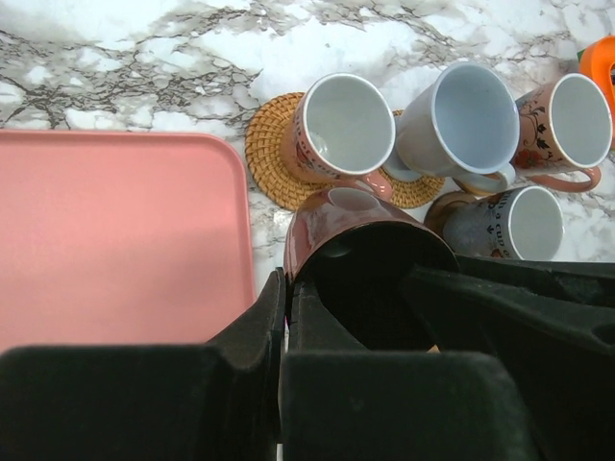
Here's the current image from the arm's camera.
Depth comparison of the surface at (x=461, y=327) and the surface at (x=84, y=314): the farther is the surface at (x=84, y=314).
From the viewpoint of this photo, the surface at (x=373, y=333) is 6.3 inches away.
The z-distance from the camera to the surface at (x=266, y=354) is 2.9 inches.
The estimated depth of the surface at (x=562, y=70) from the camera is 18.7 inches.
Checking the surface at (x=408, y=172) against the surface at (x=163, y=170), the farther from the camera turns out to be the surface at (x=408, y=172).
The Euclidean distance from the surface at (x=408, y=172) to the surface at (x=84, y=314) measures 11.7 inches.
